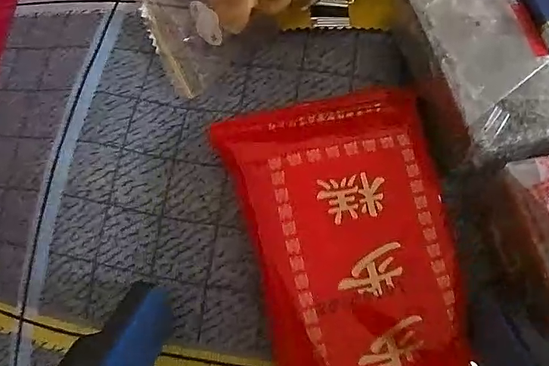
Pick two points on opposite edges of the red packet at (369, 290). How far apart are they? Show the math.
True span ~ 4.9 cm
Opposite edges: (269, 312), (457, 271)
Span in pixels = sqrt((457 - 269)**2 + (312 - 271)**2) = 192 px
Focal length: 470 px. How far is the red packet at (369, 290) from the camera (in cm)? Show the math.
Distance from the camera = focal length * true span / span in pixels = 470 * 4.9 / 192 = 12.0 cm
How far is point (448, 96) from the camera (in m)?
0.117
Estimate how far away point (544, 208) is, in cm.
10.1
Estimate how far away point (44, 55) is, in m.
0.139
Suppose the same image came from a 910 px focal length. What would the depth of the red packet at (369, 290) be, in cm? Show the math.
Distance from the camera = focal length * true span / span in pixels = 910 * 4.9 / 192 = 23.2 cm
